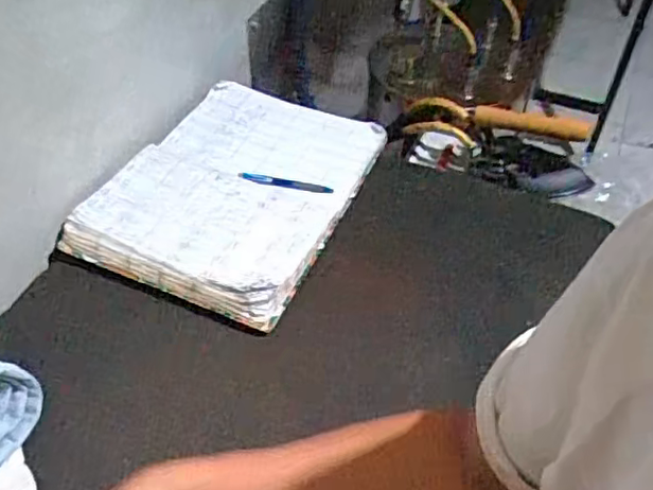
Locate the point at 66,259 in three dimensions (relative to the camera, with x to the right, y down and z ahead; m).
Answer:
(-0.336, 0.018, 0.849)

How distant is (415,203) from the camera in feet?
3.190

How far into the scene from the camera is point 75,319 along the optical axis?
83.4 centimetres

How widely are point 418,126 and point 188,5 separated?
1.601ft

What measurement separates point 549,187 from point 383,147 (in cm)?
26.2

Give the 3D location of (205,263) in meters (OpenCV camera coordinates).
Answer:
(-0.152, 0.023, 0.825)

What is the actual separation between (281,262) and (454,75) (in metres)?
0.877

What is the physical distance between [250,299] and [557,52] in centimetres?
202.5

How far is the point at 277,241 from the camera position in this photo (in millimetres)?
867

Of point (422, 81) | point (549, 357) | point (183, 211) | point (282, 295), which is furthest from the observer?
point (422, 81)

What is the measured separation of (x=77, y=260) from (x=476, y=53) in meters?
1.034

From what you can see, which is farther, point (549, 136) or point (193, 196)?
point (549, 136)

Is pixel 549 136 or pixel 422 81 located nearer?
pixel 549 136

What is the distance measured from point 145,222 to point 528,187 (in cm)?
56.4

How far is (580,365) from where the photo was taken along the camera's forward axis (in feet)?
0.940

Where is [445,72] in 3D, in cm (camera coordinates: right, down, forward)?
(27.4, -39.5, 151.0)

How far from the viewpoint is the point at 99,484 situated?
0.831 m

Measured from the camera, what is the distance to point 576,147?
110.1cm

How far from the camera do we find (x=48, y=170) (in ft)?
2.706

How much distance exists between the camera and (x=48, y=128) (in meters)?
0.815

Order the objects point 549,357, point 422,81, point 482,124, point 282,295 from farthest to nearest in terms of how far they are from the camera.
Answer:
point 422,81 > point 482,124 > point 282,295 > point 549,357

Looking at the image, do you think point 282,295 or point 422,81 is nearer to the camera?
point 282,295

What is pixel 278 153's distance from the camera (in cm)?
100.4
